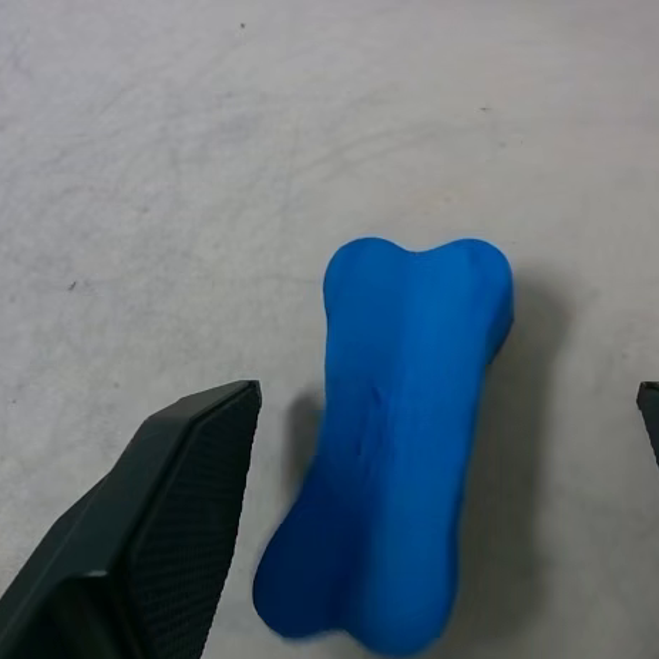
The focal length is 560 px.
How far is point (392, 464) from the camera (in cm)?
9.3
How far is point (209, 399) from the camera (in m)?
0.08
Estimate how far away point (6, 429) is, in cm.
12.5
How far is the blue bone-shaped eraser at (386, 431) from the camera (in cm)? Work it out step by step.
Physical size ≈ 6.8 cm
Edges: (346, 631), (424, 250)
Size in the image = √((424 - 346)² + (631 - 250)²) = 389 px
Distance from the camera = focal length × physical size / size in the image = 560 × 6.8 / 389 = 9.8 cm
